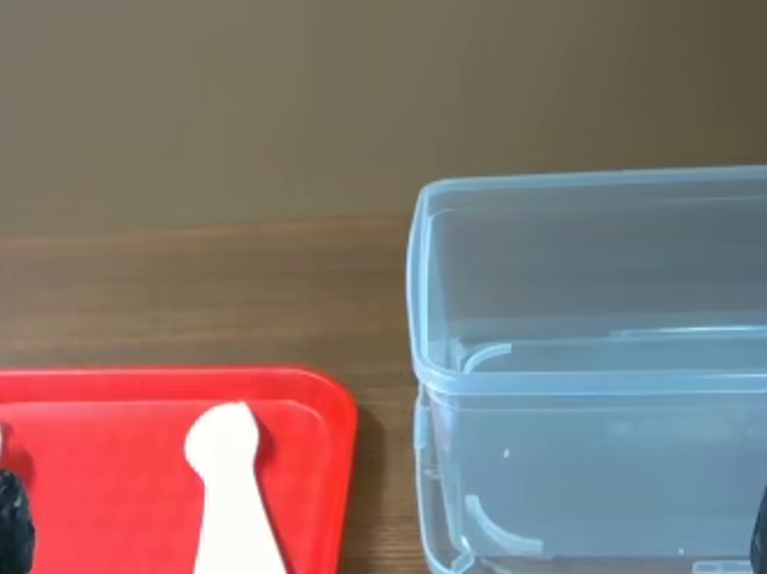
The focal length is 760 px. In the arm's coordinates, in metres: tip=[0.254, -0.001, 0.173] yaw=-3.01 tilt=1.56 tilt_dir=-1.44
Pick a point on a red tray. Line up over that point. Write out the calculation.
Red tray: pixel (77, 493)
Where the gripper would land: below the image
Offset right in the image ≈ -0.163 m
Offset up in the image ≈ 0.196 m
Image right, in the arm's axes = (cos(yaw), sin(yaw)) = (cos(-3.01), sin(-3.01)) = (-0.991, -0.131)
Image up, in the arm's axes = (-sin(yaw), cos(yaw)) = (0.131, -0.991)
Move = offset right · image right + offset up · image up = -0.163 · (-0.991, -0.131) + 0.196 · (0.131, -0.991) = (0.187, -0.173) m
New position = tip + move = (0.254, -0.001) + (0.187, -0.173) = (0.441, -0.174) m
Length of the move = √(0.187² + (-0.173)²) = 0.255 m
Lined up already (within 0.02 m)? 0.255 ≥ 0.02, so no
